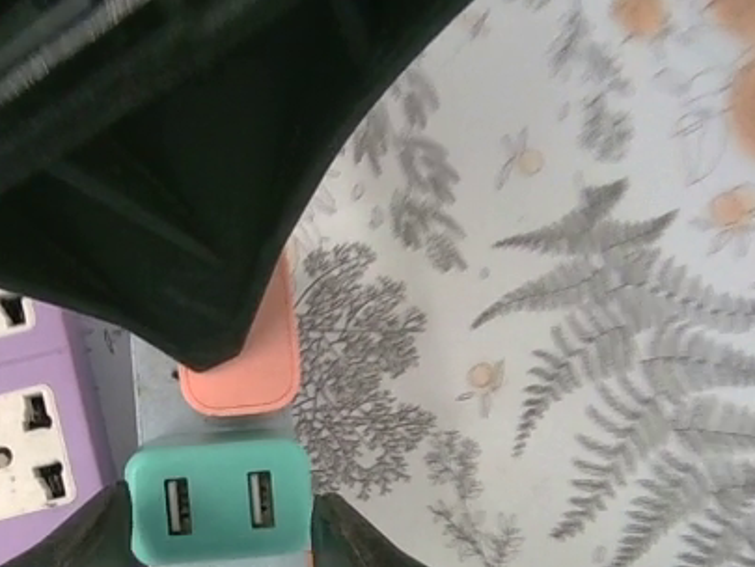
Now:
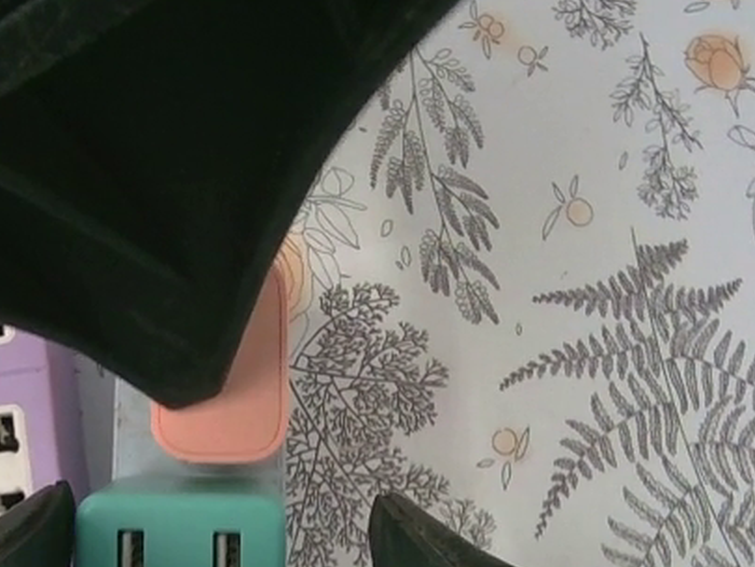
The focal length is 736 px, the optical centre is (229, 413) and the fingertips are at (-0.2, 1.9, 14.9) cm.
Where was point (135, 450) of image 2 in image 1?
[157, 415]
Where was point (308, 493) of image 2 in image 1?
[311, 439]
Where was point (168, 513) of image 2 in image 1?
[206, 461]
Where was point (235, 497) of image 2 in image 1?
[261, 441]
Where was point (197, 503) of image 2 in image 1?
[230, 450]
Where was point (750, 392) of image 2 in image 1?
[692, 310]
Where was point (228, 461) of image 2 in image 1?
[251, 412]
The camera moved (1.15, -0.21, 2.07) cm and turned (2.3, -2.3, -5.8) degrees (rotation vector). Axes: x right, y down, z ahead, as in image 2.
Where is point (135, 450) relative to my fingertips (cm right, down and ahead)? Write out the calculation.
In image 1: (157, 415)
Lens distortion: small
Corrected for the turn = (157, 415) rotated by (-2.3, 2.3, 5.8) degrees = (185, 439)
Disparity in x = 185 - 135 = 50 px
Pixels from centre = 185 - 229 = -44 px
Depth = (focal length * move right - pixels from centre * move ahead) / disparity = (736 * 1.15 - (-44) * 2.07) / 50 = (846.4 - (-91.08)) / 50 = 937.48 / 50 = 18.7 cm
Right of the camera = (x - centre x) * depth / focal length = (135 - 229) * 18.7 / 736 = -2.4 cm
Down from the camera = (y - centre y) * depth / focal length = (450 - 413) * 18.7 / 736 = 0.9 cm
Offset = (right, down, depth) - fingertips = (-2.4, 0.9, 18.7) - (-0.2, 1.9, 14.9) = (-2.2, -1.0, 3.8) cm
Is that point where the fingertips would close? no
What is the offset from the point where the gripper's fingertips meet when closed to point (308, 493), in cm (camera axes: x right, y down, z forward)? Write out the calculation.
In image 1: (311, 439)
Lens distortion: small
Corrected for the turn = (311, 439) rotated by (-2.3, 2.3, 5.8) degrees = (337, 479)
Disparity in x = 337 - 308 = 29 px
Pixels from centre = 337 - 229 = 108 px
Depth = (focal length * move right - pixels from centre * move ahead) / disparity = (736 * 1.15 - 108 * 2.07) / 29 = (846.4 - 223.56) / 29 = 622.84 / 29 = 21.5 cm
Right of the camera = (x - centre x) * depth / focal length = (308 - 229) * 21.5 / 736 = 2.3 cm
Down from the camera = (y - centre y) * depth / focal length = (493 - 413) * 21.5 / 736 = 2.3 cm
Offset = (right, down, depth) - fingertips = (2.3, 2.3, 21.5) - (-0.2, 1.9, 14.9) = (2.5, 0.4, 6.6) cm
Is that point where the fingertips would close? no
